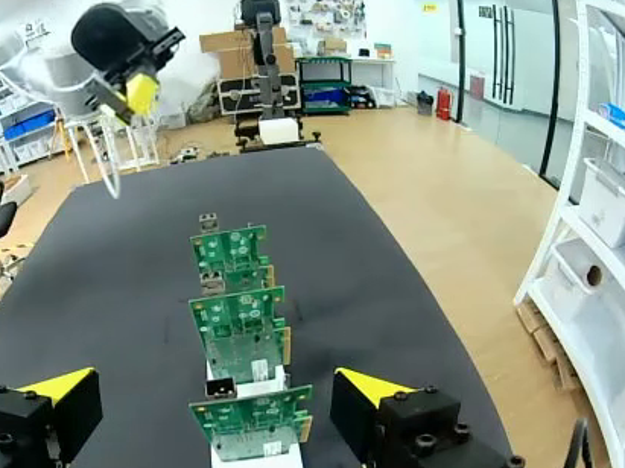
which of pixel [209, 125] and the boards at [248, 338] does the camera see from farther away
Pixel [209, 125], I'd say.
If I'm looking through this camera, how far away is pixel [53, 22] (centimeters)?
Maybe 229.8cm.
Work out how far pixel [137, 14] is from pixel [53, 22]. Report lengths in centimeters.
About 414.5cm, straight-line.
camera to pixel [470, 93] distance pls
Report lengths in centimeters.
Approximately 360.8cm.
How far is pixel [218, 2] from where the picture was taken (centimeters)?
Looks like 296.5cm.
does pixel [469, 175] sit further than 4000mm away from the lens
No
